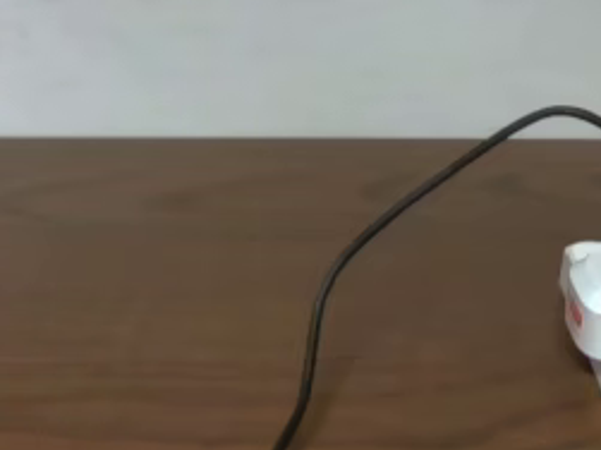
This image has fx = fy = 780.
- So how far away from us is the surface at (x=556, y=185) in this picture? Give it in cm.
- about 55.1 cm
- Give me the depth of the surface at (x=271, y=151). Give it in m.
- about 0.622 m
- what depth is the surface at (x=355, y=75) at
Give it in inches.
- about 24.1 in
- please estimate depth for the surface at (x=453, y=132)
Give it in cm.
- about 62.6 cm
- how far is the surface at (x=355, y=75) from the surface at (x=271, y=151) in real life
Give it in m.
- about 0.088 m
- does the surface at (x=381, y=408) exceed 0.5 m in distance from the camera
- no
